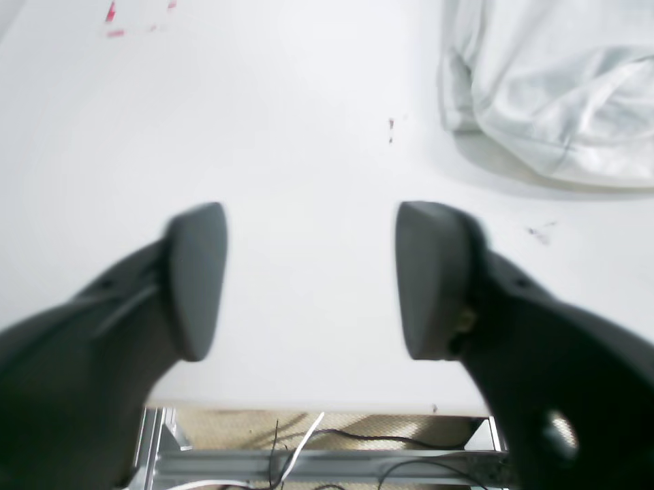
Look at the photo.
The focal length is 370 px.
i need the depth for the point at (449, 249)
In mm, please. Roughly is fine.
About 82mm
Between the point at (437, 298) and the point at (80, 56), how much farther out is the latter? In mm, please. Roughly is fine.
About 292mm
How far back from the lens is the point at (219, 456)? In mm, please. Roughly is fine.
About 849mm
